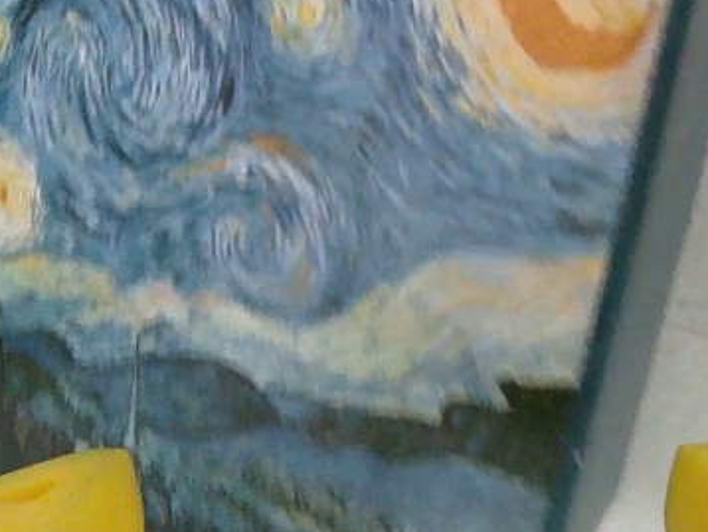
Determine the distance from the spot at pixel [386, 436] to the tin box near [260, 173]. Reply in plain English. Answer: From the spot at pixel [386, 436] to the tin box near [260, 173] it is 4.2 cm.
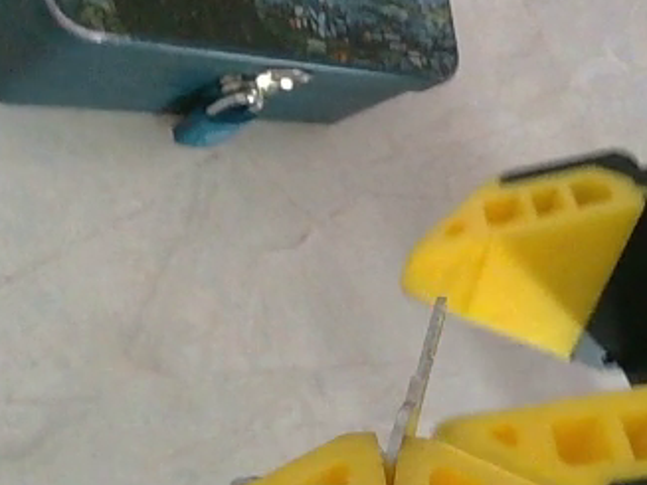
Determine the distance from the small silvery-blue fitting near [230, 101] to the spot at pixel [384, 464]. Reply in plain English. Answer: From the small silvery-blue fitting near [230, 101] to the spot at pixel [384, 464] it is 22.1 cm.
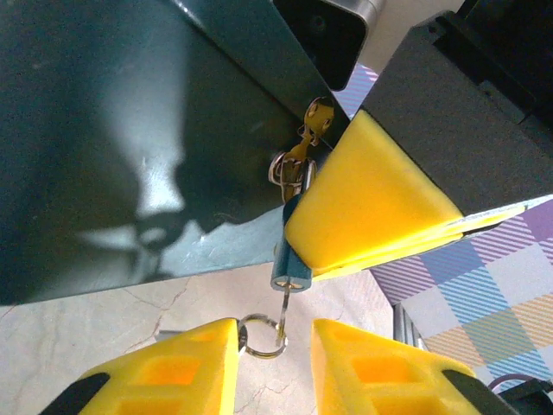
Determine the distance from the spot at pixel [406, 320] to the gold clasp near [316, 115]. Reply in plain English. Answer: From the spot at pixel [406, 320] to the gold clasp near [316, 115] it is 61.5 cm.
